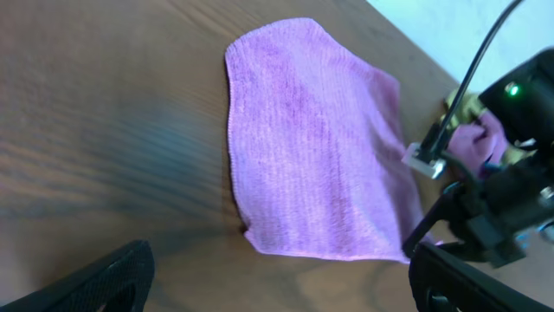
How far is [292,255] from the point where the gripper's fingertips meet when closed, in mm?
145

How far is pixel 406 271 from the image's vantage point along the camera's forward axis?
317 mm

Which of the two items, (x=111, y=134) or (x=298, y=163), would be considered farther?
(x=298, y=163)

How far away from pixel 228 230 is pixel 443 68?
0.831 m

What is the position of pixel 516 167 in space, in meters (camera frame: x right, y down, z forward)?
(0.219, 0.011, 0.257)

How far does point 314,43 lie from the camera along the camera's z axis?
37.5cm

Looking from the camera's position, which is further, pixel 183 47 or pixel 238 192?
pixel 183 47

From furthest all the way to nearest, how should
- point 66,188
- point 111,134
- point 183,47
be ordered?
point 183,47
point 111,134
point 66,188

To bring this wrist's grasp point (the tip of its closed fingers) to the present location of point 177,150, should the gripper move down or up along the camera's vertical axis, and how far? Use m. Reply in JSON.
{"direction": "up", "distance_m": 0.038}

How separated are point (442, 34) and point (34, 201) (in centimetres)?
84.1

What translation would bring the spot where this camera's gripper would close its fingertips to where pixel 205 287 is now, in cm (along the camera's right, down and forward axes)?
(-4.7, 5.2, 8.8)

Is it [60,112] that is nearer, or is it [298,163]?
[60,112]

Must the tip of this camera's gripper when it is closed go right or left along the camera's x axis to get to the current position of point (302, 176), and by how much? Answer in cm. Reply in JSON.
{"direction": "right", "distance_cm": 2.4}

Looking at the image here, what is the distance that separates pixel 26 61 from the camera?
17.0 centimetres

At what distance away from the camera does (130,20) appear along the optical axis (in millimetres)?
226

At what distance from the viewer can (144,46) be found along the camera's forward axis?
22.4cm

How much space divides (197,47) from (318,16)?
25.0 centimetres

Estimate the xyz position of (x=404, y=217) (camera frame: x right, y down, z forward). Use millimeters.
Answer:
(157, 77, 351)

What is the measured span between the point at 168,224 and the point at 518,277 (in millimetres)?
625

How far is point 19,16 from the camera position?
0.582ft

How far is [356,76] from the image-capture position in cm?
42.0

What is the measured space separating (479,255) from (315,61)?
10.95 inches

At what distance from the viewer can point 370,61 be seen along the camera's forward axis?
48.2 cm

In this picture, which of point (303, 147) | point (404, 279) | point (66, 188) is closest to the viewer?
point (66, 188)

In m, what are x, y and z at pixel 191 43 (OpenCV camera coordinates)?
(-0.080, -0.102, 0.255)

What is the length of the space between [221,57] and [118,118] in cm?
11.9

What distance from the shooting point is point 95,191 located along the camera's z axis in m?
0.166
